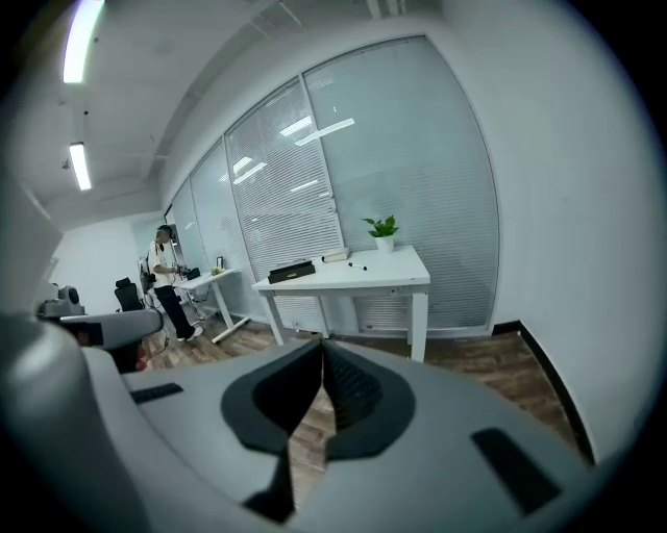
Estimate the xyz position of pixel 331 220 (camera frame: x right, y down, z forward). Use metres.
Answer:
(0.046, -0.333, 1.155)

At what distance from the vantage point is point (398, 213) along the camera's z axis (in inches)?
37.56

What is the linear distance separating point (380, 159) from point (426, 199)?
39.5cm

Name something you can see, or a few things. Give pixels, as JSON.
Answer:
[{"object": "glass partition", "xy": [309, 129]}]

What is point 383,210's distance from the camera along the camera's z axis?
3.247 feet

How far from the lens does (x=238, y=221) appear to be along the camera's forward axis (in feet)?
5.17

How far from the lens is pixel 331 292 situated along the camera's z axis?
0.61 metres

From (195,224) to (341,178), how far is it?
241.7 cm

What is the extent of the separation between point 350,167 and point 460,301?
1240 millimetres

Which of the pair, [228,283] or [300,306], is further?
[228,283]

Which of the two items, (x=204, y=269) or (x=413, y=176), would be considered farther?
(x=204, y=269)

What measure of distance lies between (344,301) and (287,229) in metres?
0.79

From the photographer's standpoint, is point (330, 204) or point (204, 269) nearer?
point (330, 204)

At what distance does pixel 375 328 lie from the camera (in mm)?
1230

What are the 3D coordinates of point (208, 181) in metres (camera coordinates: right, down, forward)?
(-1.550, -1.100, 1.659)

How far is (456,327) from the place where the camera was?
96.2 cm

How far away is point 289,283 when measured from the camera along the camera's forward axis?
27.49 inches

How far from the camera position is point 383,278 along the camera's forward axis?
52.0 centimetres
